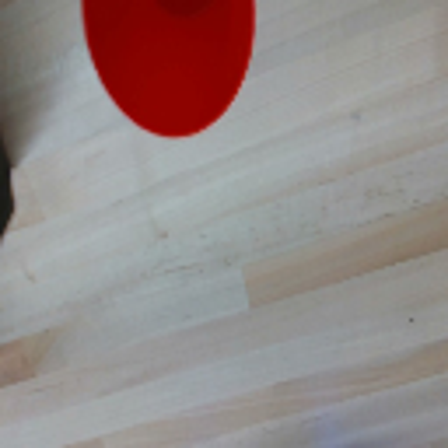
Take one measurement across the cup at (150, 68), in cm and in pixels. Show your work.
True size ≈ 6.9 cm
Endpoints: (96, 68), (246, 68)
Size in the image = 246 - 96 = 150 px
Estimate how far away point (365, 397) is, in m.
0.407
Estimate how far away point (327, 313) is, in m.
0.364
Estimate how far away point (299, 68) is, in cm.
27.8
